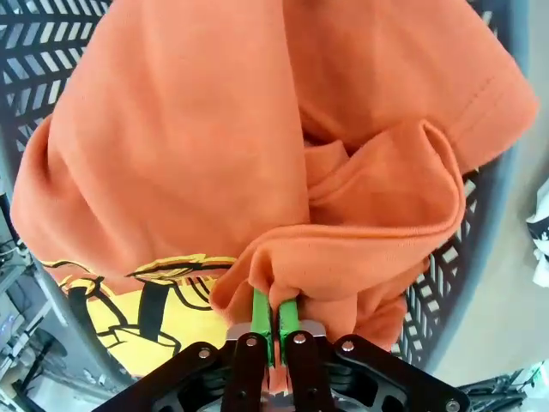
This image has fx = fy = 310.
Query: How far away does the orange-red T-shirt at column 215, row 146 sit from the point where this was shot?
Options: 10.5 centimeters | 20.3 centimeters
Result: 10.5 centimeters
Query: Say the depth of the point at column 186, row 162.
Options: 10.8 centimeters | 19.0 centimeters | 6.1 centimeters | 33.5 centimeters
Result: 10.8 centimeters
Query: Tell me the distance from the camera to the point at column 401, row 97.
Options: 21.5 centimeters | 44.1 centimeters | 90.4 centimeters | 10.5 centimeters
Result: 10.5 centimeters
